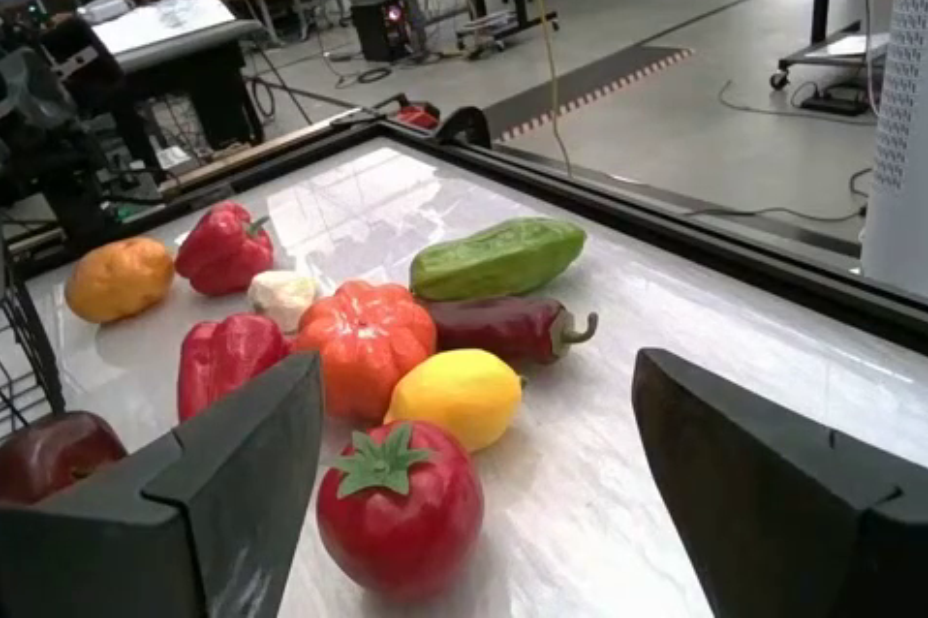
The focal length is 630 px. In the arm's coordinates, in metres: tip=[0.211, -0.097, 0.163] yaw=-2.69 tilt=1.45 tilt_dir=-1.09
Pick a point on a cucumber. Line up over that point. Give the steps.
Cucumber: pixel (504, 260)
Spot straight below the gripper: below the image
Gap right in the image ≈ 0.016 m
Gap up in the image ≈ 0.292 m
Image right, in the arm's axes = (cos(yaw), sin(yaw)) = (cos(-2.69), sin(-2.69)) = (-0.900, -0.436)
Image up, in the arm's axes = (-sin(yaw), cos(yaw)) = (0.436, -0.900)
Move = gap right · image right + gap up · image up = 0.016 · (-0.900, -0.436) + 0.292 · (0.436, -0.900) = (0.113, -0.270) m
Goal = tip + move = (0.211, -0.097) + (0.113, -0.270) = (0.324, -0.367) m
Length of the move = √(0.113² + (-0.270)²) = 0.293 m
Lined up before the move (within 0.02 m)? 0.293 ≥ 0.02, so no
